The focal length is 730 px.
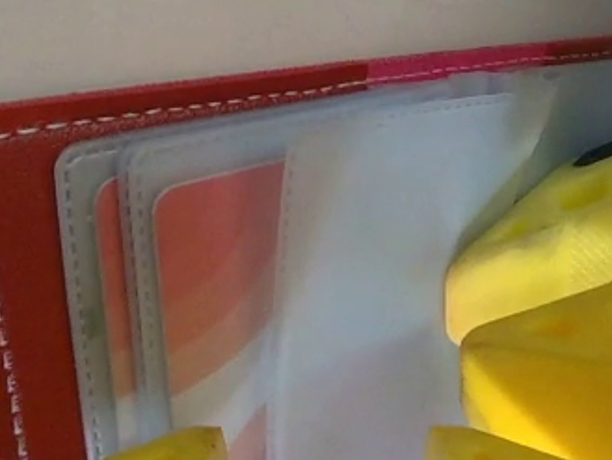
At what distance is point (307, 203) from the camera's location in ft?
0.354

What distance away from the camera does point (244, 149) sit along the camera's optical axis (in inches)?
3.89

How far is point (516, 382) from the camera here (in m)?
0.097

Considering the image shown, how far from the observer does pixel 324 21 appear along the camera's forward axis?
10.3 cm

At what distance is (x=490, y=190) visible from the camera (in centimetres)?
13.0

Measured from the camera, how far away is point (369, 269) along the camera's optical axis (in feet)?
0.387

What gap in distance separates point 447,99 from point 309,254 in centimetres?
3.4

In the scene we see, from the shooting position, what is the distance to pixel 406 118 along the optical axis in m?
0.114

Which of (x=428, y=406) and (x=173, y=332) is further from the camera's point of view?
(x=428, y=406)

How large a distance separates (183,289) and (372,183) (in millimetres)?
34

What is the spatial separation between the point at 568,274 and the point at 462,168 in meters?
0.025

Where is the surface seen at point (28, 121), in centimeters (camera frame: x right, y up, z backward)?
(-3.1, 1.2, -8.2)

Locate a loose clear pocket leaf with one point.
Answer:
(359, 304)

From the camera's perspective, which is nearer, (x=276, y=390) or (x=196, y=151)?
(x=196, y=151)

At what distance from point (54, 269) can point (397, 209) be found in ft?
0.178

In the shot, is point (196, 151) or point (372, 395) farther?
point (372, 395)

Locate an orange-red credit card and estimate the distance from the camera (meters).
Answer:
[211, 276], 0.101 meters

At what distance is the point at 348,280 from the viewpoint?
11.7cm

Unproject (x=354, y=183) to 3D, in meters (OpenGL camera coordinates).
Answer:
(0.007, 0.007, -0.111)
